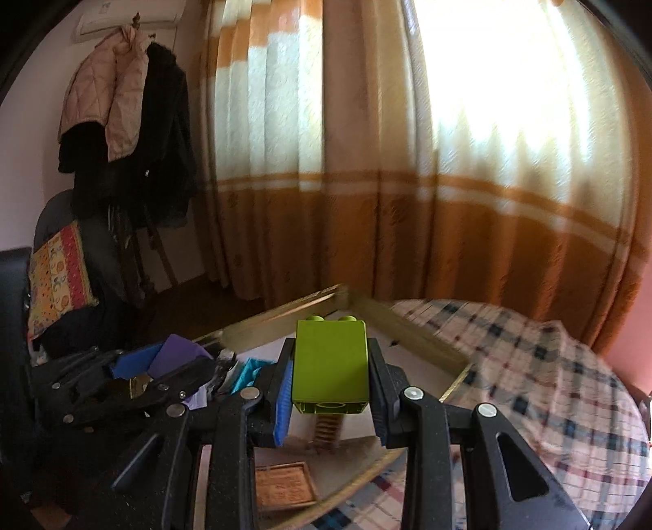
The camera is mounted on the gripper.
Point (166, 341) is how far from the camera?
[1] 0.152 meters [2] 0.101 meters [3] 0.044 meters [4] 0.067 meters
1
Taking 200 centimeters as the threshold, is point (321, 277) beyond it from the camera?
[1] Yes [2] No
2
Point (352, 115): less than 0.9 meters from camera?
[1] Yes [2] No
1
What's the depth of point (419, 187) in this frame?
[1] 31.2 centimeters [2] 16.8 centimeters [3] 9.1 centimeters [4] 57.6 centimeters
4
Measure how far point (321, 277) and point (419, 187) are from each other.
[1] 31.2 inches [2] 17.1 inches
2
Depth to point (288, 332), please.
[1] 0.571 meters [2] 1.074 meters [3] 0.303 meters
3
